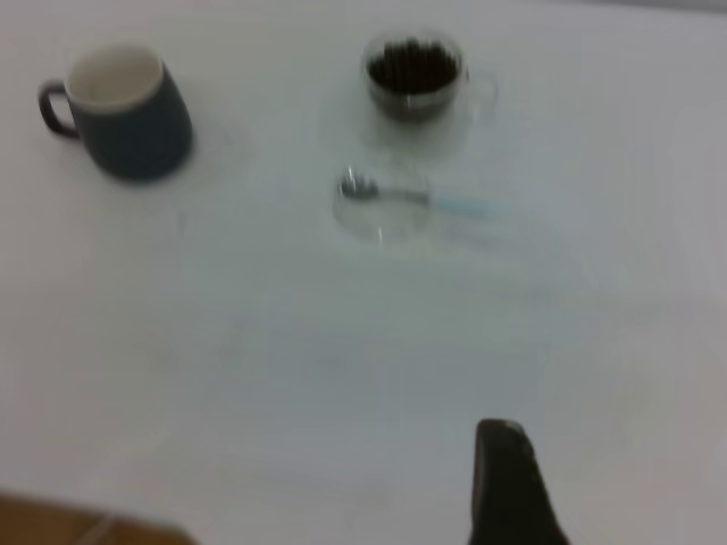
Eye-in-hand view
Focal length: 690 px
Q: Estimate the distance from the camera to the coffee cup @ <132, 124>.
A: It's 0.555 m away.
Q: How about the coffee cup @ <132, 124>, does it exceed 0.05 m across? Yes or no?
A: yes
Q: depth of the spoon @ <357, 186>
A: I'd estimate 0.600 m.
